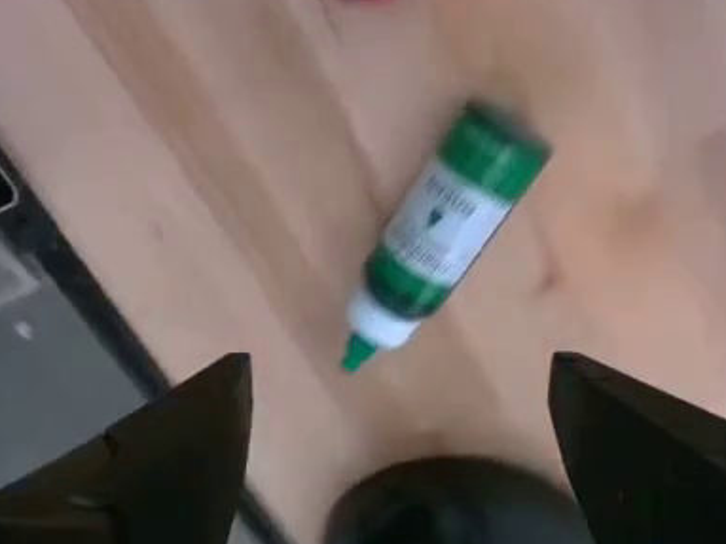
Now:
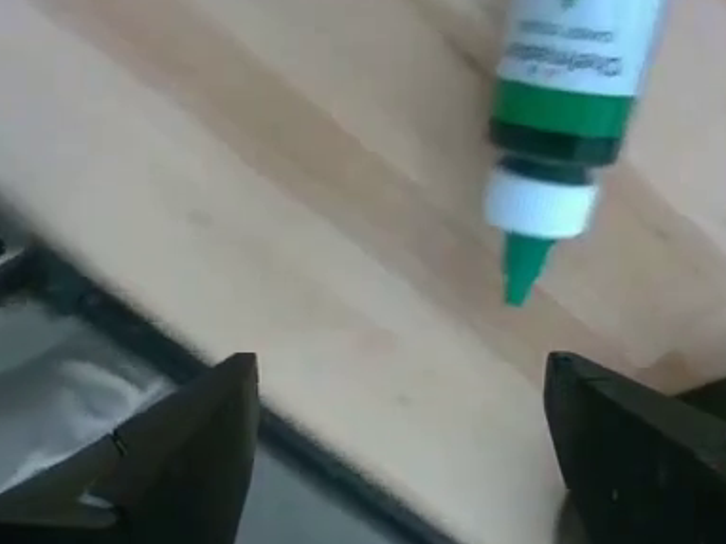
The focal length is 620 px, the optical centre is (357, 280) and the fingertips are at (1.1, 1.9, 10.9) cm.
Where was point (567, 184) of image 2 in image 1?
[400, 318]
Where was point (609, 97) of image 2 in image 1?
[435, 285]
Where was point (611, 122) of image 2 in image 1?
[432, 298]
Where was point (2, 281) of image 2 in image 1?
out of view
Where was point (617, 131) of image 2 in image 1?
[435, 303]
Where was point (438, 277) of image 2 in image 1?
[306, 329]
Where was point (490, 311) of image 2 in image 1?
[332, 366]
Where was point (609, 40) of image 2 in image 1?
[446, 253]
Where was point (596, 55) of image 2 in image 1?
[437, 258]
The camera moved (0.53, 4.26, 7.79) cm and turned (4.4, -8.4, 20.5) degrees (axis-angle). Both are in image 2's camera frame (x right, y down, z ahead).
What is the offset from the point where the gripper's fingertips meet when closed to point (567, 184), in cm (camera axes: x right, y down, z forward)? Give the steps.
In image 1: (400, 318)
Lens distortion: small
Corrected for the turn = (400, 318) rotated by (-4.4, 8.4, -20.5) degrees = (511, 332)
Parallax in y = 332 - 184 = 148 px
Pixels from centre = 332 - 280 = 52 px
Depth = (focal length · move down - pixels from centre · move ahead) / parallax = (620 · 4.26 - 52 · 7.79) / 148 = (2641.2 - 405.08) / 148 = 2236.12 / 148 = 15.1 cm
Right of the camera = (x - centre x) · depth / focal length = (567 - 357) · 15.1 / 620 = 5.1 cm
Down from the camera = (y - centre y) · depth / focal length = (184 - 280) · 15.1 / 620 = -2.3 cm
From the fingertips = (right, down, depth) - fingertips = (5.1, -2.3, 15.1) - (1.1, 1.9, 10.9) = (4.0, -4.2, 4.2) cm
Would the fingertips close on that exact spot? no
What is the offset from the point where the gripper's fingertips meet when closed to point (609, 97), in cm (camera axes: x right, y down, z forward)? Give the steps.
In image 1: (435, 285)
Lens distortion: small
Corrected for the turn = (435, 285) rotated by (-4.4, 8.4, -20.5) degrees = (533, 288)
Parallax in y = 288 - 97 = 191 px
Pixels from centre = 288 - 280 = 8 px
Depth = (focal length · move down - pixels from centre · move ahead) / parallax = (620 · 4.26 - 8 · 7.79) / 191 = (2641.2 - 62.32) / 191 = 2578.88 / 191 = 13.5 cm
Right of the camera = (x - centre x) · depth / focal length = (609 - 357) · 13.5 / 620 = 5.5 cm
Down from the camera = (y - centre y) · depth / focal length = (97 - 280) · 13.5 / 620 = -4.0 cm
From the fingertips = (right, down, depth) - fingertips = (5.5, -4.0, 13.5) - (1.1, 1.9, 10.9) = (4.4, -5.9, 2.6) cm
Would the fingertips close on that exact spot? no
